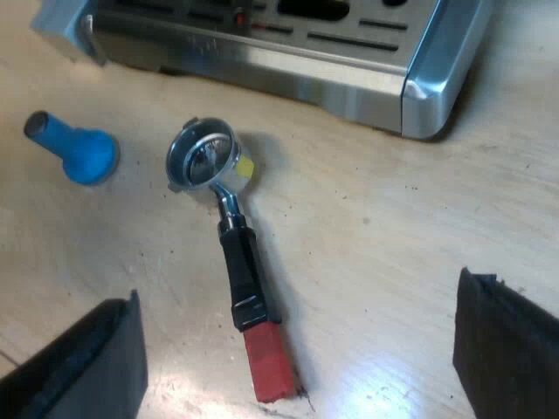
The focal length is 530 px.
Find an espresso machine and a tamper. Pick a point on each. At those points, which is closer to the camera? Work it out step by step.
Espresso machine: pixel (288, 74), depth ≈ 37.3 cm
Tamper: pixel (83, 153), depth ≈ 44.4 cm
Depths: 37.3 < 44.4
Answer: espresso machine
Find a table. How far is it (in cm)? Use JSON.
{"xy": [376, 227], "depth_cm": 36.6}
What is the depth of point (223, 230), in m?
0.380
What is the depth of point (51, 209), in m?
0.476
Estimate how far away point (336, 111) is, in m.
0.383
